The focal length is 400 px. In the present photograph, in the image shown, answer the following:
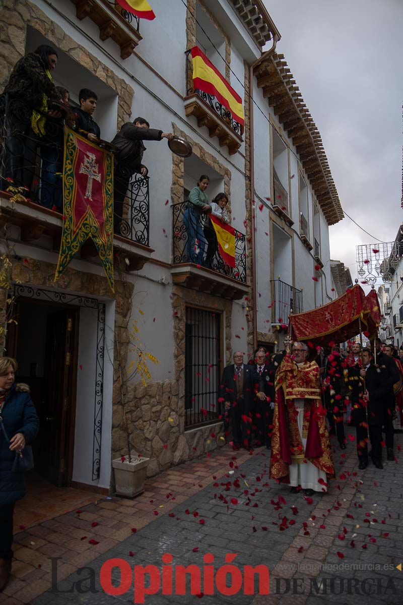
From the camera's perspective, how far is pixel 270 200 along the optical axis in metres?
11.9

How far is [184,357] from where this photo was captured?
23.4 ft

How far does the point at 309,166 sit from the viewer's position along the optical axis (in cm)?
1656

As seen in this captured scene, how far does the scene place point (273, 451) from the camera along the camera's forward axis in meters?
5.31

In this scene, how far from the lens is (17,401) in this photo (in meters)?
3.25

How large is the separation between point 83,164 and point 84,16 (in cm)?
238

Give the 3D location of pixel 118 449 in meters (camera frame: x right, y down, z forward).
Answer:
(-1.11, 1.96, 5.38)

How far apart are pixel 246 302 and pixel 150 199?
3.99 m

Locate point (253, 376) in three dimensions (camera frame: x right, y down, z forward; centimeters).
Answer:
(101, 145, 788)

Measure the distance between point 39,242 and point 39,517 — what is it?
9.97ft

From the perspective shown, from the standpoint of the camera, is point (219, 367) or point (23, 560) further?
point (219, 367)

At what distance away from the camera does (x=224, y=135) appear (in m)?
8.92

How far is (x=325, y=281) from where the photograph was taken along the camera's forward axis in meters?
20.4

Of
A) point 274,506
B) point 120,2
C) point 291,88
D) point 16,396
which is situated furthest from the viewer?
point 291,88

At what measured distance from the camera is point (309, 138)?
1465cm

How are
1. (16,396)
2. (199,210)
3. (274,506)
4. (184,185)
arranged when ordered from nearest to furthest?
(16,396) < (274,506) < (199,210) < (184,185)

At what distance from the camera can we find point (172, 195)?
7.20 metres

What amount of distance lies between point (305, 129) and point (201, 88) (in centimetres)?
761

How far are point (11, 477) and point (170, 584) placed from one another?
58.1 inches

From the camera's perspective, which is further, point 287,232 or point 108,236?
point 287,232

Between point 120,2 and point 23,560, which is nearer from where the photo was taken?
point 23,560

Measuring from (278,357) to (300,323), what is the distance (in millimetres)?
1128

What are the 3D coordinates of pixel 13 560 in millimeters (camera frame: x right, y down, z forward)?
(-1635, 2250, 3518)
